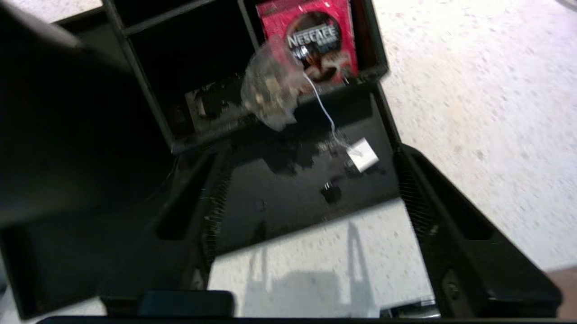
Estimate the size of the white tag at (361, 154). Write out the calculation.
Physical size ≈ 2.3 cm
Endpoints: (354, 144), (369, 166)
Apparent size = √((369 − 354)² + (166 − 144)²) = 27 px
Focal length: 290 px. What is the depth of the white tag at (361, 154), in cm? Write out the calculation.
Depth = focal length × physical size ÷ apparent size = 290 × 2.3 ÷ 27 = 24.7 cm
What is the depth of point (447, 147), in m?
0.261
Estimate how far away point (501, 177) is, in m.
0.261
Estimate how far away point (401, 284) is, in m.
0.260
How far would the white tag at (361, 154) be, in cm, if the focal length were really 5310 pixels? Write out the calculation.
Depth = focal length × physical size ÷ apparent size = 5310 × 2.3 ÷ 27 = 452.3 cm
